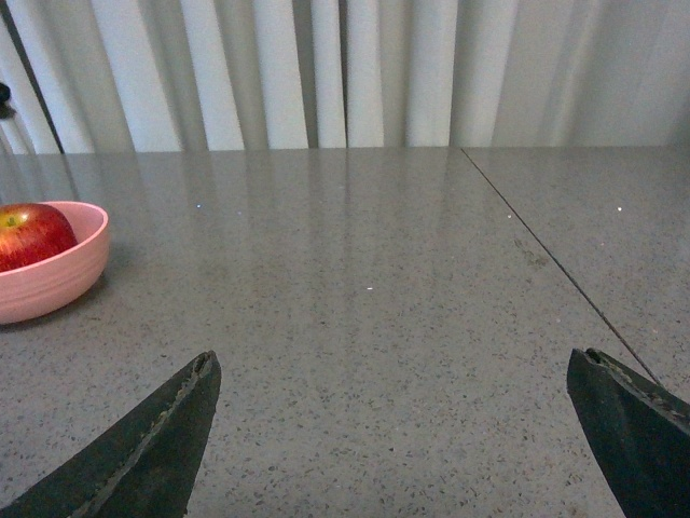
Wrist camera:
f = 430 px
- How close are the fingertips to the bowl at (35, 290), distance-wise? (in m) No need to be exact.
- The bowl is 0.29 m away.
- I need the approach-axis distance from the fingertips to the apple. (in m) No need to be exact.
- It's 0.22 m.
- left or right to line up w/ the apple?
- Easy: left.
